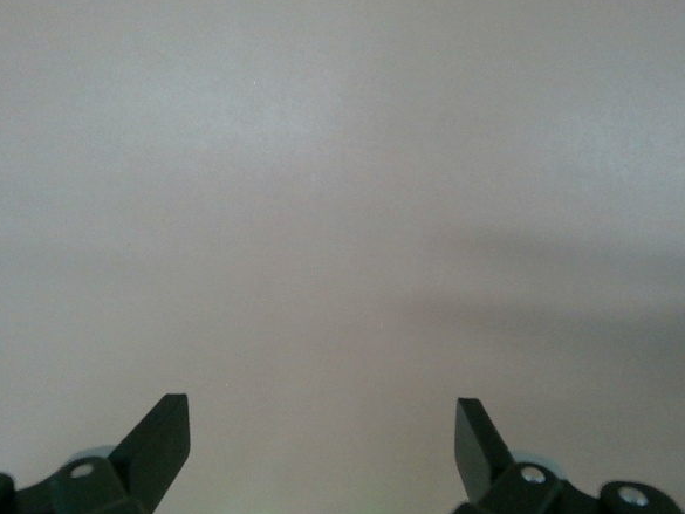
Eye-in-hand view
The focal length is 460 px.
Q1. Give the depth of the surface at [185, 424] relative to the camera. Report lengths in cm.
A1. ~15.0 centimeters

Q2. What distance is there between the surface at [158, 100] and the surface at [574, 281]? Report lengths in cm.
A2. ~57.0 centimeters

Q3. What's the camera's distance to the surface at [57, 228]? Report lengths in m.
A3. ~0.610 meters

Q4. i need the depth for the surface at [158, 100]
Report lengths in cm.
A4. ~56.9 centimeters

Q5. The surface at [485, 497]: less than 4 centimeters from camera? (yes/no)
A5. no

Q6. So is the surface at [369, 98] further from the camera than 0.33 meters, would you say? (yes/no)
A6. yes

